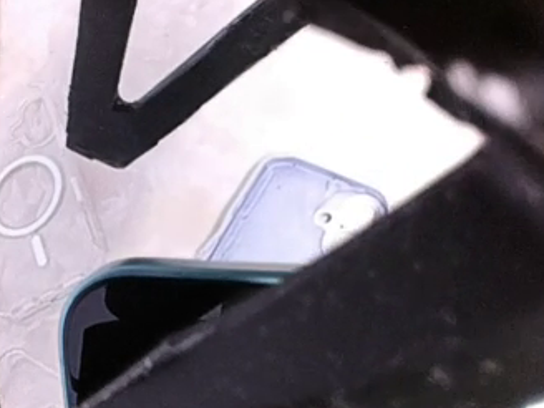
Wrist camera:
**Question:** Checking: how far is the surface at (70, 70) from the surface at (296, 156) in centimetres?
**Answer:** 17.7

**Question:** Quick one: depth of the surface at (161, 30) in centimetres?
**Answer:** 38.2

**Question:** Give me the range from the camera to the surface at (70, 70). [centimetres]
**Answer:** 38.1

**Question:** I'd like the distance from the camera to the surface at (296, 156). [centimetres]
**Answer:** 31.7

**Question:** Okay, the surface at (339, 143) versus the surface at (194, 32): which one's closer to the camera?
**Answer:** surface at (339, 143)

